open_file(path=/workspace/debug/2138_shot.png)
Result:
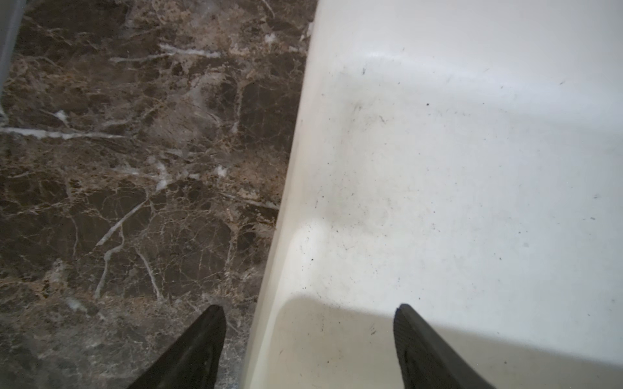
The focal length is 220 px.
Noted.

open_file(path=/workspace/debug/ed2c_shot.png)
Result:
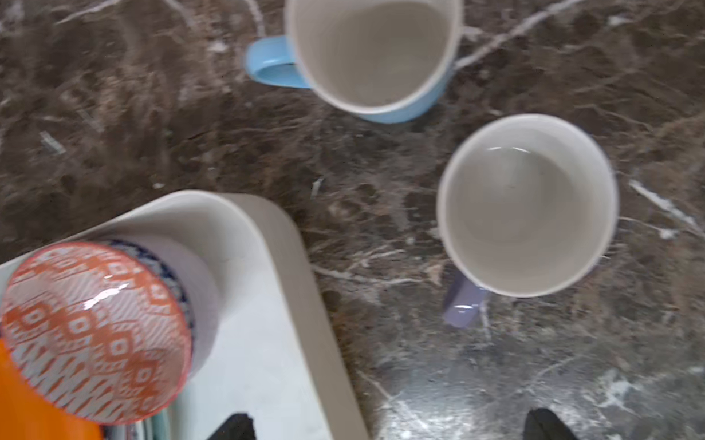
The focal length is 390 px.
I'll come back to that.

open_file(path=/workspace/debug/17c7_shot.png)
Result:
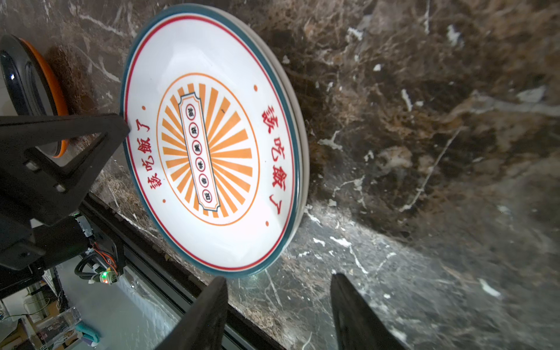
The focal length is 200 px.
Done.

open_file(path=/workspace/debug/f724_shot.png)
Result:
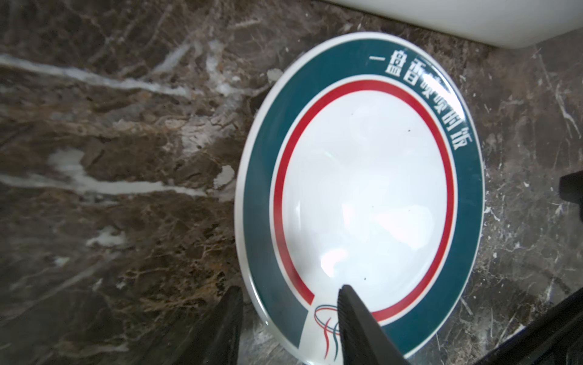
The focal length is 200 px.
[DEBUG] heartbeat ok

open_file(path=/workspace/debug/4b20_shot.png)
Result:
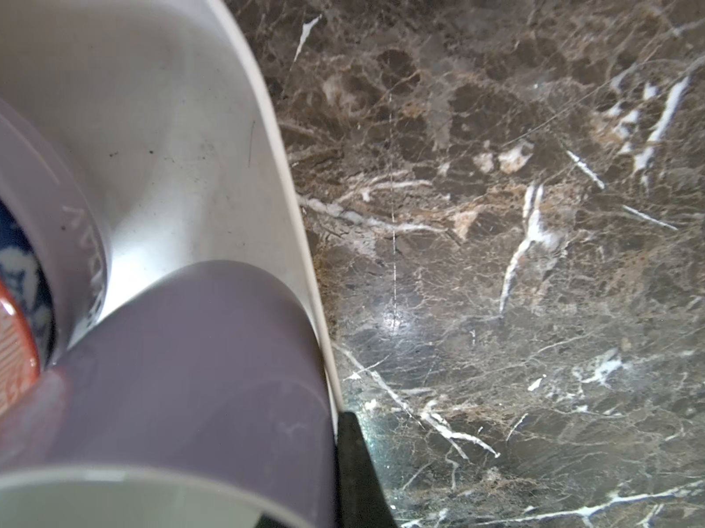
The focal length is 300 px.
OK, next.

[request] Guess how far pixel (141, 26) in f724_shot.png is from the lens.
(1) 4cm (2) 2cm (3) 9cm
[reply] 3
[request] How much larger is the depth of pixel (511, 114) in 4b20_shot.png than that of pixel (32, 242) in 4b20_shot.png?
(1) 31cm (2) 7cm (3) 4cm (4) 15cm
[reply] 2
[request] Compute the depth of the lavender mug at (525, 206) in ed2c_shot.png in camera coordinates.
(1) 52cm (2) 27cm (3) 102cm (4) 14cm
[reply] 2
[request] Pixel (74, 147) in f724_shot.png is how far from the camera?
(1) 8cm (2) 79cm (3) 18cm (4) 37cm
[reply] 1
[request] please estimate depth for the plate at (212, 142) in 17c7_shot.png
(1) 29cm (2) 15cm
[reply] 2
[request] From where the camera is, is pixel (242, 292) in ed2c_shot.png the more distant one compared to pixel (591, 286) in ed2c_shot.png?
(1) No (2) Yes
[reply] 2
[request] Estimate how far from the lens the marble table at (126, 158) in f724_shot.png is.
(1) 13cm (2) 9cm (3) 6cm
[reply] 2
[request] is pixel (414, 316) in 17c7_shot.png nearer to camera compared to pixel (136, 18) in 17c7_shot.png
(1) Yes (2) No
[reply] 1
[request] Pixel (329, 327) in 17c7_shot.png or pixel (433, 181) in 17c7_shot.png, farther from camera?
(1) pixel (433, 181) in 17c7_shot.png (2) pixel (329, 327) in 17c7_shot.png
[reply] 2
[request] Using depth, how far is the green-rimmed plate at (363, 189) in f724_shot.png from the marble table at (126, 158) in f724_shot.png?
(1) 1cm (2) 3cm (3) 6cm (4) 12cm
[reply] 4
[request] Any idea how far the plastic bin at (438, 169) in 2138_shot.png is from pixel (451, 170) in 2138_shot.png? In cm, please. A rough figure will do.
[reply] 1cm
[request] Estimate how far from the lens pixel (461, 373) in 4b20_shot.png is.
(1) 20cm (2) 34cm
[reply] 1
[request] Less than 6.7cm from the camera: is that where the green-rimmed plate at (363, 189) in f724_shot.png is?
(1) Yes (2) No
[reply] 2
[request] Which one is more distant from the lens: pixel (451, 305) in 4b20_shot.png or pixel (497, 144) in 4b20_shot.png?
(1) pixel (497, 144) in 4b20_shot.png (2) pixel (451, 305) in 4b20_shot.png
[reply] 2
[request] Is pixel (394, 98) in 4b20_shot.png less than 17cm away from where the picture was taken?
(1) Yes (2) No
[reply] 1
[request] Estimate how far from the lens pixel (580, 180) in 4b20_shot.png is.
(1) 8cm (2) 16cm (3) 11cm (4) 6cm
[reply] 2
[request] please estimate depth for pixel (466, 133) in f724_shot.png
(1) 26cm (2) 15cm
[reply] 2
